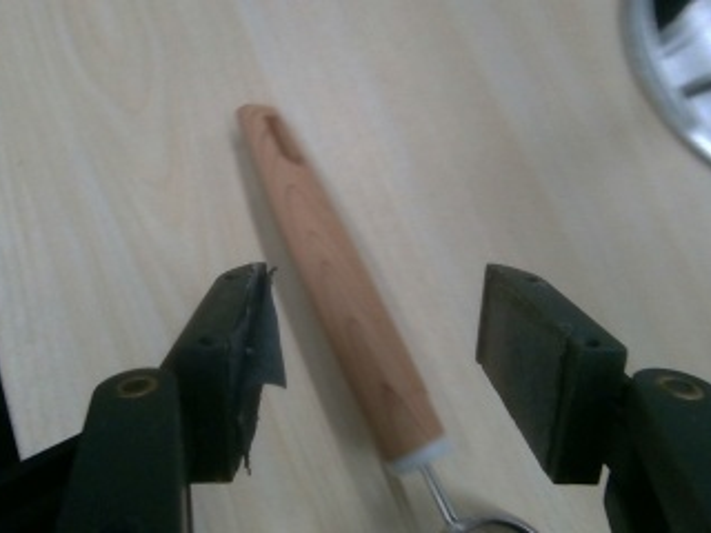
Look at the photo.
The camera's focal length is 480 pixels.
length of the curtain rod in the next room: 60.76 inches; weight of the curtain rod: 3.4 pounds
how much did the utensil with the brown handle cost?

can't tell from the photo

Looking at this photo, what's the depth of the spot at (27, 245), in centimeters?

about 14.9cm

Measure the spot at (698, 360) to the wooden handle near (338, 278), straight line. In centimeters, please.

about 13.5cm

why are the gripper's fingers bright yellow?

they aren't yellow, the gripper's fingers are dark, close to black.

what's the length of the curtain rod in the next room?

the curtain rod is 60.76 inches long.

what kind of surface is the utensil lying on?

it's lying on a pale surface with a wood-grain look.

